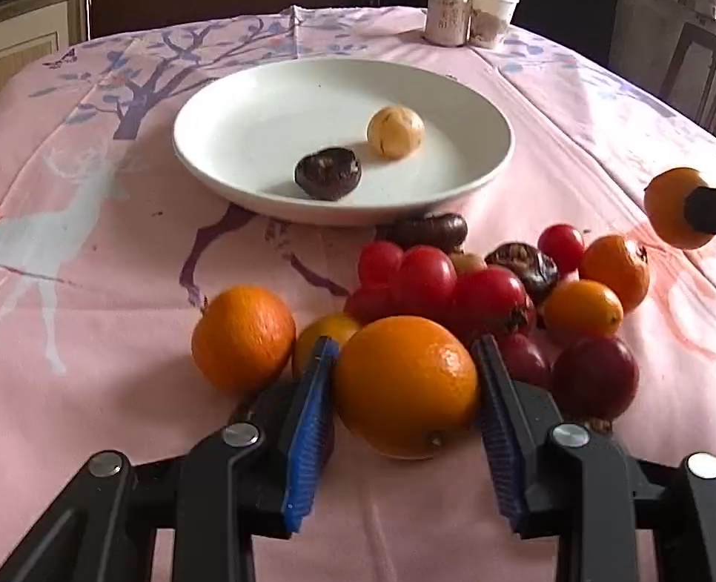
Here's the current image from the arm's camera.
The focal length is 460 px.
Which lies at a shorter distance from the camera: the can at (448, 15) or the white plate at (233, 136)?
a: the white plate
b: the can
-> a
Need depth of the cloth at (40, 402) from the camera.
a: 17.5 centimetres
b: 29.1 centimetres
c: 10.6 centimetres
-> a
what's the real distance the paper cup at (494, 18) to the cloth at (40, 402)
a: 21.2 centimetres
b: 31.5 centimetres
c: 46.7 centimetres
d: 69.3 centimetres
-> d
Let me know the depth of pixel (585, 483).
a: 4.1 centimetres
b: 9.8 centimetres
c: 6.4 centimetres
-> c
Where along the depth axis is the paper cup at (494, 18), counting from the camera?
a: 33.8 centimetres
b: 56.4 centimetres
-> b
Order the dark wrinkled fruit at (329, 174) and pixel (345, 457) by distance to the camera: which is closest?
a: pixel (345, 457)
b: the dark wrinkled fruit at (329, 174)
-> a
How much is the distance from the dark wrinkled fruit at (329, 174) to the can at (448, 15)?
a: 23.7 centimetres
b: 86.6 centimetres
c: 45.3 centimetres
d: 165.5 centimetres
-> c
